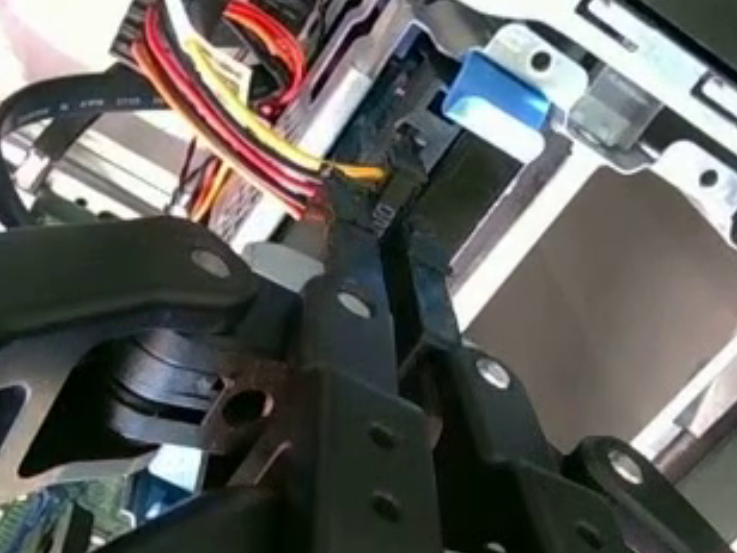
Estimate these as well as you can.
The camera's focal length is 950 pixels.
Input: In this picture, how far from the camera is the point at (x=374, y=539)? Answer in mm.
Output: 78 mm
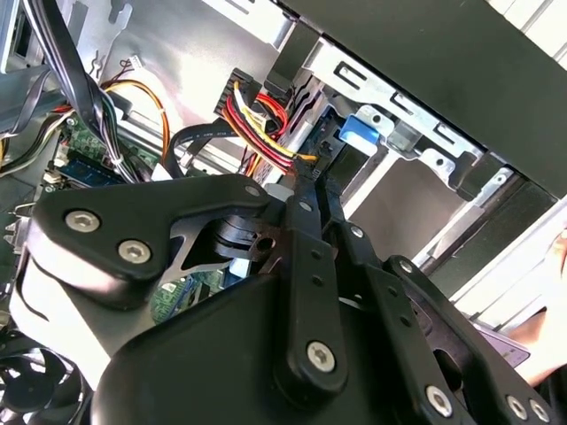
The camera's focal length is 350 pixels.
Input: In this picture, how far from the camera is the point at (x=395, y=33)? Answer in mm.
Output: 117 mm
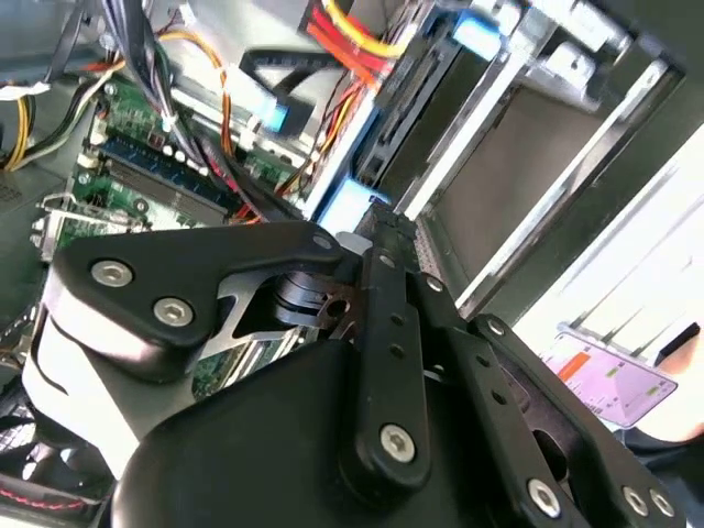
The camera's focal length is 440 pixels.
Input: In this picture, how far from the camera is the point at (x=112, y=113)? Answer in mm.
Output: 300 mm
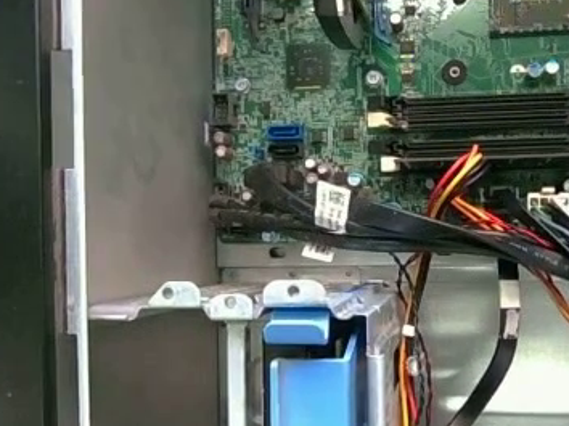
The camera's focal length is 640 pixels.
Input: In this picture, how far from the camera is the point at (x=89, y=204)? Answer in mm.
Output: 214 mm
